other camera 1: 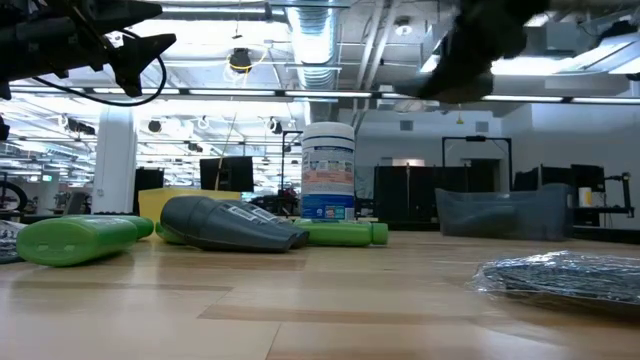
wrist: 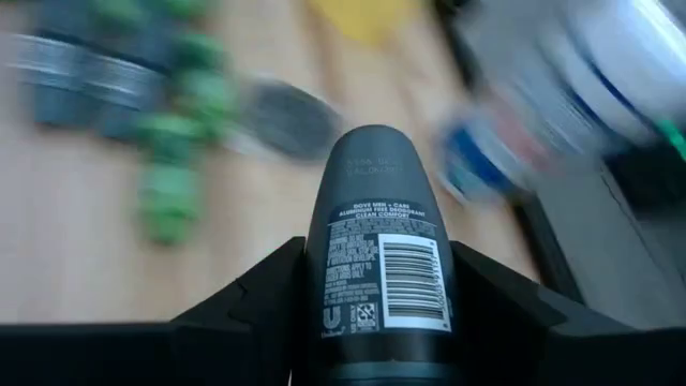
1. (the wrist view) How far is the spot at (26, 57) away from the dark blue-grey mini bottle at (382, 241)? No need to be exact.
About 11 in, straight-line.
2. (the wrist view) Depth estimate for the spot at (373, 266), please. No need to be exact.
It's about 3 in away.
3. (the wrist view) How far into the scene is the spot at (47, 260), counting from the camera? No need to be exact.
9 in from the camera.
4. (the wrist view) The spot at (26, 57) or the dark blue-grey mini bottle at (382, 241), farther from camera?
The spot at (26, 57), it's more distant.
